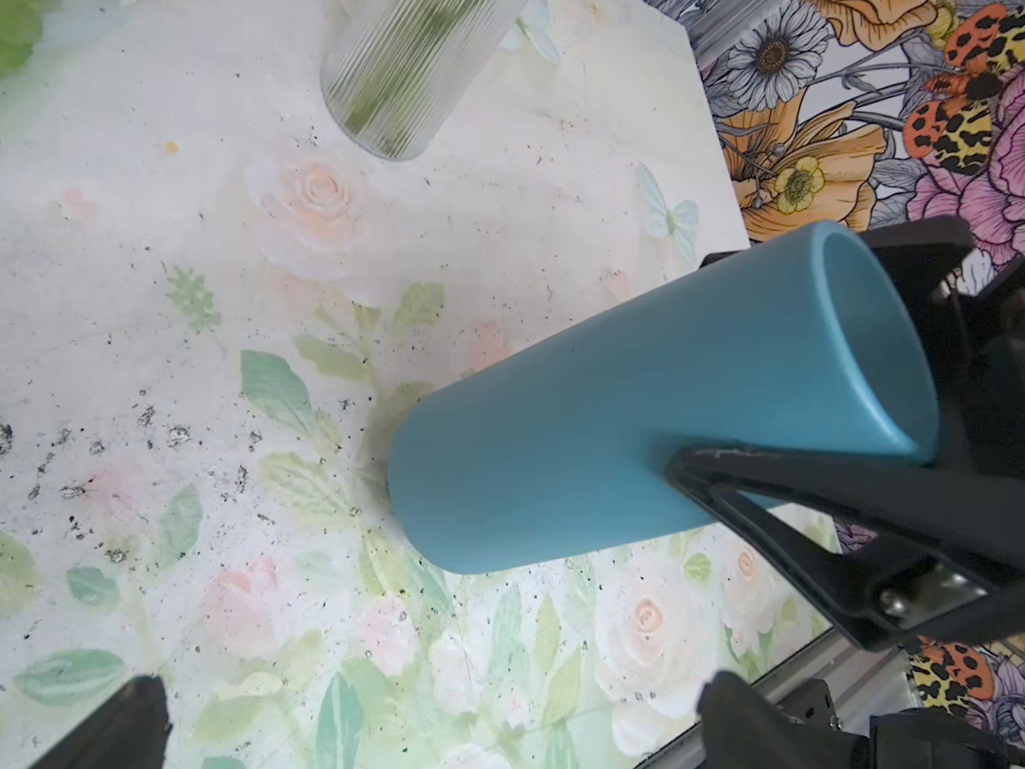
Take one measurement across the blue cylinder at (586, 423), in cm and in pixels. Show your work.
Physical size ≈ 22.4 cm
Opposite edges: (388, 480), (914, 330)
Size in the image = sqrt((914 - 388)^2 + (480 - 330)^2) = 547 px
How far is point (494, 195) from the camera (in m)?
0.440
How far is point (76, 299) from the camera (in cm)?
26.0
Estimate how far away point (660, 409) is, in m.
0.175
